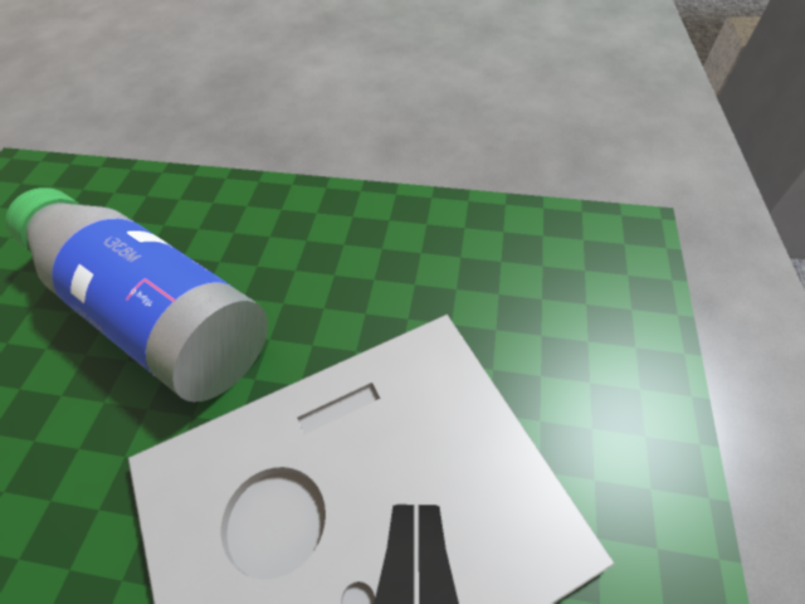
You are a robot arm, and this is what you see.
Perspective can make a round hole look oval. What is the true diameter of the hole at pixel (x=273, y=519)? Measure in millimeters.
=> 35 mm
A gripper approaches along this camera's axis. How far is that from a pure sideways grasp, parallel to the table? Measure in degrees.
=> 55 degrees
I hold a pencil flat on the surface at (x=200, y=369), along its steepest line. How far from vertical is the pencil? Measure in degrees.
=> 0 degrees
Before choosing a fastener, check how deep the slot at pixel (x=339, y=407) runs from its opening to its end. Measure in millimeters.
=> 3 mm
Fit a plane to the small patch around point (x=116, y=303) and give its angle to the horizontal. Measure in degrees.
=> 35 degrees
